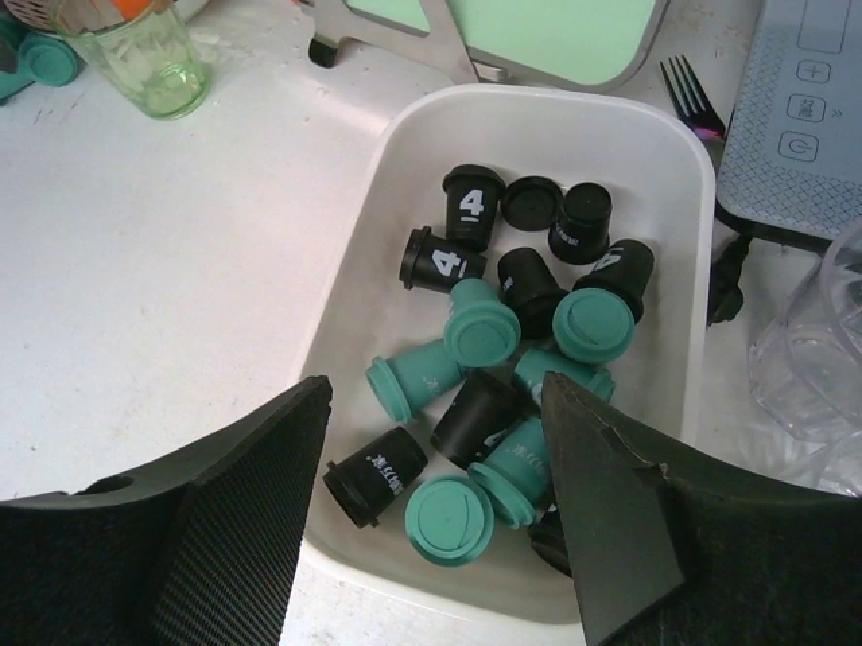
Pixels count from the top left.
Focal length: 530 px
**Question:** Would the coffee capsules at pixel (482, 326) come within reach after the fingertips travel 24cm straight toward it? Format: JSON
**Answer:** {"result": true}

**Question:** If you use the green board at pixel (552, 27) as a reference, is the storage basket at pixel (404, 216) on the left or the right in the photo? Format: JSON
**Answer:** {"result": "left"}

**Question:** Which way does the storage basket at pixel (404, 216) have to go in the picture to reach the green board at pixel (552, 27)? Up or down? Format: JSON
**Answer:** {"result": "up"}

